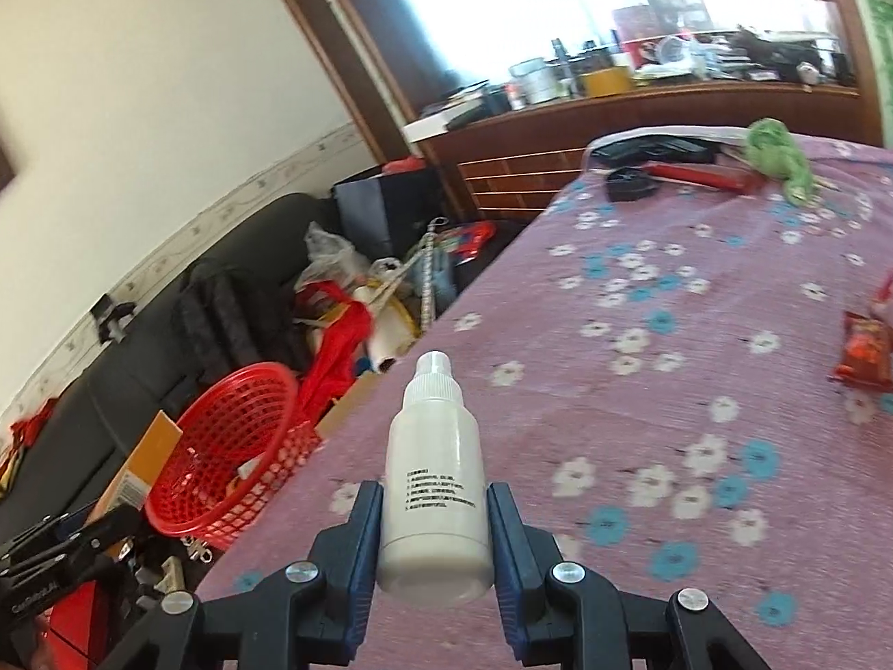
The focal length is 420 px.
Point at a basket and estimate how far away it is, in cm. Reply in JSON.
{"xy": [231, 446], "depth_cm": 46.7}
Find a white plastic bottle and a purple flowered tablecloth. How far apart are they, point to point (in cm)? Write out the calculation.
White plastic bottle: pixel (436, 481), depth ~ 10.1 cm
Purple flowered tablecloth: pixel (729, 446), depth ~ 18.5 cm
Difference across the image ~ 16.2 cm
Depth difference = 18.5 - 10.1 = 8.4 cm
Total distance = sqrt(difference across the image**2 + depth difference**2) = sqrt(16.2**2 + 8.4**2) = 18.2 cm
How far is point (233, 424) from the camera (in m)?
0.46
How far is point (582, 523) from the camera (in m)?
0.20
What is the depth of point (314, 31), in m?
1.04
